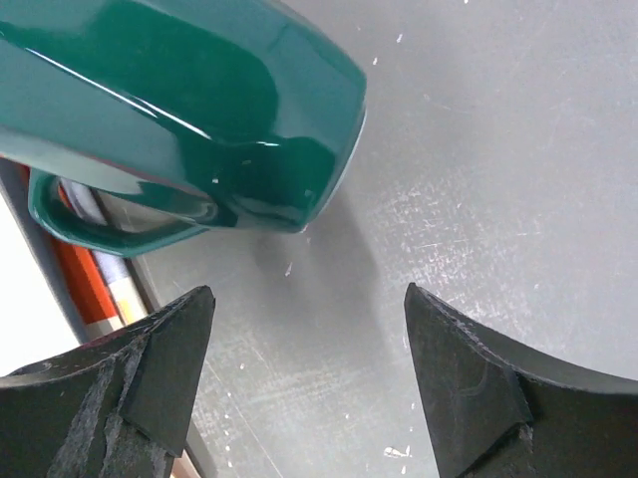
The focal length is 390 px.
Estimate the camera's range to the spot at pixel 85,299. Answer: approx. 171 mm
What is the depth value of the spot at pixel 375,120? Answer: approx. 173 mm
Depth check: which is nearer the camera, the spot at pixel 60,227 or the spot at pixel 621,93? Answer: the spot at pixel 60,227
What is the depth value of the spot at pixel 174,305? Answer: approx. 121 mm
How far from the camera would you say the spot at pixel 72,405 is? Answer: approx. 62 mm
